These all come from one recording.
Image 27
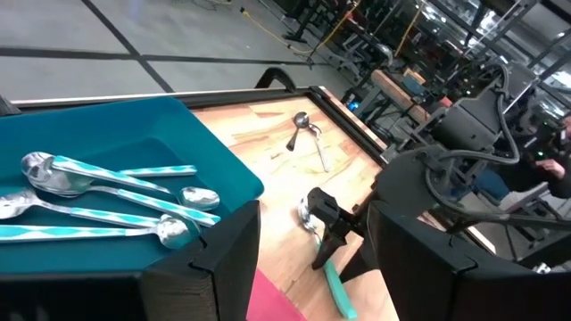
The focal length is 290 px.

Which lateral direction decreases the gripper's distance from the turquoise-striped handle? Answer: left
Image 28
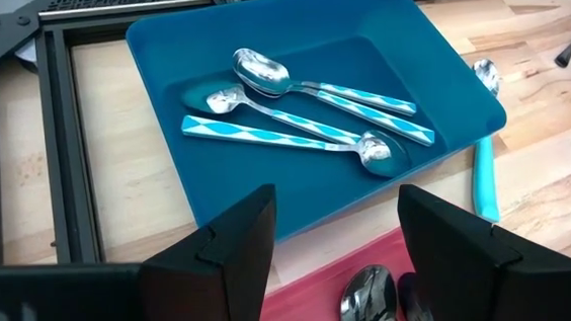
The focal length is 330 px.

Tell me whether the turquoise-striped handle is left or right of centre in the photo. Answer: right
